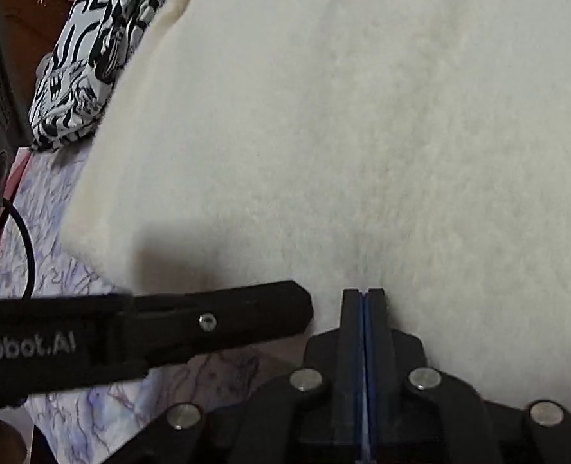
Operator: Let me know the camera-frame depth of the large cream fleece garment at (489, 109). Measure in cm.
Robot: The depth is 11.7cm.
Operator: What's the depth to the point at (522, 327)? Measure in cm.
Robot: Estimated at 9.6cm.
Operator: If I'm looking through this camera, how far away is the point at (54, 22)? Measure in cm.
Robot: The depth is 115.2cm.
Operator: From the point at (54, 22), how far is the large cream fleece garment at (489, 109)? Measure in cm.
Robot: Best guess: 159.1cm.
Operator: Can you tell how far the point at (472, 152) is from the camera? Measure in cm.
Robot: It's about 11.7cm away.
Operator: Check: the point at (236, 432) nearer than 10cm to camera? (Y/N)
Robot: Y.
